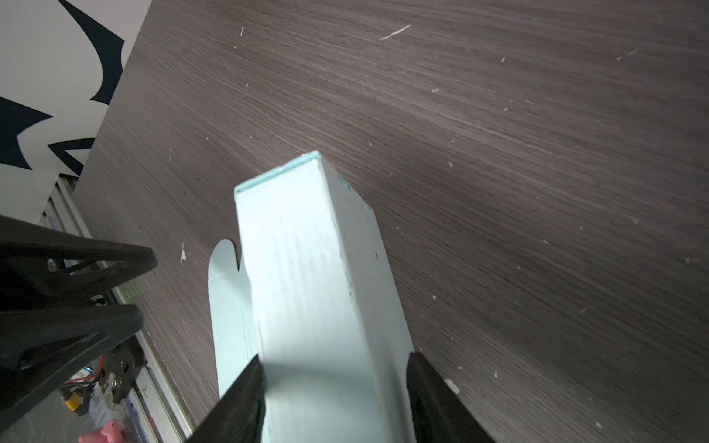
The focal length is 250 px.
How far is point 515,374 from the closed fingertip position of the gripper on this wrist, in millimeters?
113

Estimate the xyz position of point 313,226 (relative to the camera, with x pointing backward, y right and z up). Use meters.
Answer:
(-0.089, -0.009, -0.001)

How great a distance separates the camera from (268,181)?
0.099 metres

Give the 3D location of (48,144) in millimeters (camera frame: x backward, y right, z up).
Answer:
(-433, -509, 132)

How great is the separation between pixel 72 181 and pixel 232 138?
435mm

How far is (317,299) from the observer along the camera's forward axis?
8.3 centimetres

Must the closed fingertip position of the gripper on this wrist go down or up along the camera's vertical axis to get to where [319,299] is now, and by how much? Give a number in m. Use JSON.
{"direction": "up", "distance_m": 0.027}

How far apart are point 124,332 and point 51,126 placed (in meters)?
0.525

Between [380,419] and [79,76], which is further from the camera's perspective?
[79,76]

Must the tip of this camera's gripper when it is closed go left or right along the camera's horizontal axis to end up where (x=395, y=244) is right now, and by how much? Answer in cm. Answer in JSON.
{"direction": "right", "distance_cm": 4.1}

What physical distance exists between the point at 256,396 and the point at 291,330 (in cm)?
2.0

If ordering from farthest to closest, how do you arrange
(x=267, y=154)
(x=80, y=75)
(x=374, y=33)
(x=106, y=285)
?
(x=80, y=75) → (x=267, y=154) → (x=374, y=33) → (x=106, y=285)

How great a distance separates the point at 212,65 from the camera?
0.299 metres

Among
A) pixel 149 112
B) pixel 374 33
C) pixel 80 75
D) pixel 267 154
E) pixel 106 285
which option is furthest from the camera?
pixel 80 75

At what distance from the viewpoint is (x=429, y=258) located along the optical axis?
0.543ft

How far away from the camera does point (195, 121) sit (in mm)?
299

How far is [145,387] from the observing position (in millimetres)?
275

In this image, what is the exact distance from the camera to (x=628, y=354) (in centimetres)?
12.1

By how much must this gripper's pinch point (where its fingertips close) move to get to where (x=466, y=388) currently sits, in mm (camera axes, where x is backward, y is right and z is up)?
(-53, 77, -42)

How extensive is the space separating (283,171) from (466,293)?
13.1 cm

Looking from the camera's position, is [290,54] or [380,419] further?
[290,54]

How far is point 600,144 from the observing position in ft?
0.443

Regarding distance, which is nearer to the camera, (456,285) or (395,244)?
(456,285)

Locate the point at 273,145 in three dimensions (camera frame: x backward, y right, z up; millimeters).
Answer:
(-240, -63, 71)

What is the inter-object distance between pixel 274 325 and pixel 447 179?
0.139 metres

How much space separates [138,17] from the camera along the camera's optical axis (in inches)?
17.27

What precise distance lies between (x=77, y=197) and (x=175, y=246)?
0.294m
